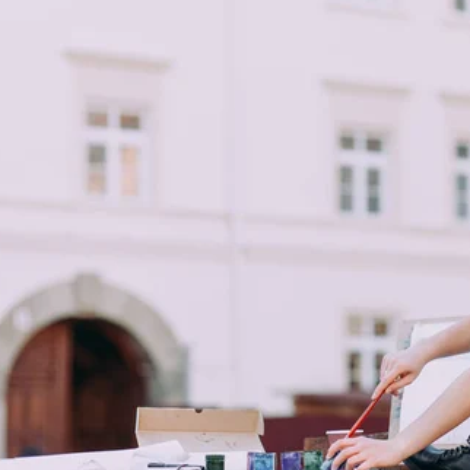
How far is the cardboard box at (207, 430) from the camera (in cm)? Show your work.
Edge pixels: (134, 428), (264, 431)
Real span ≈ 32.8 cm
Apparent span = √((264 − 134)² + (431 − 428)²) = 130 px
Focal length ≈ 1660 px
Depth = focal length × real span / apparent span = 1660 × 32.8 / 130 = 418.8 cm
